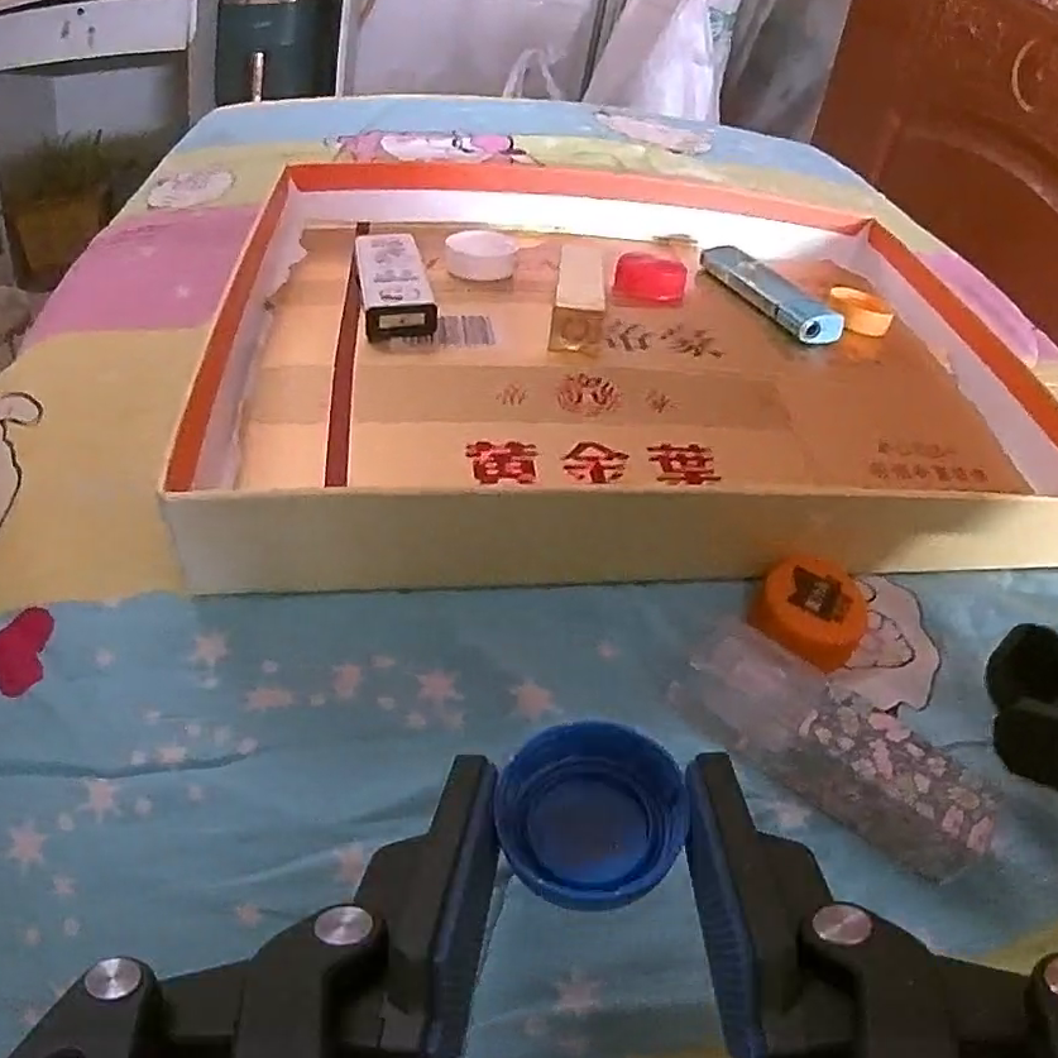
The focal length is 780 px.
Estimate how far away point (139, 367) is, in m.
0.226
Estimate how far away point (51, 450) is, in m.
0.192
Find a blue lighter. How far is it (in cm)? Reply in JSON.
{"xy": [769, 293], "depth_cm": 30.7}
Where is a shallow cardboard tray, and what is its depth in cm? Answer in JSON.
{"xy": [642, 537], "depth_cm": 18.8}
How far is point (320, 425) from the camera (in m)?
0.216
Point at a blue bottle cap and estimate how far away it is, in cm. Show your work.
Pixel: (592, 838)
Endpoints: (580, 722), (602, 911)
Span in the image = sqrt((602 - 580)^2 + (911 - 722)^2) = 190 px
Physical span: about 3.0 cm
Depth = focal length * physical span / span in the image = 780 * 3.0 / 190 = 12.3 cm
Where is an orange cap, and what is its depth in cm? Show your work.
Pixel: (815, 609)
Endpoints: (764, 572), (859, 643)
Span in the image = sqrt((859 - 764)^2 + (643 - 572)^2) = 119 px
Physical span: about 3.0 cm
Depth = focal length * physical span / span in the image = 780 * 3.0 / 119 = 19.7 cm
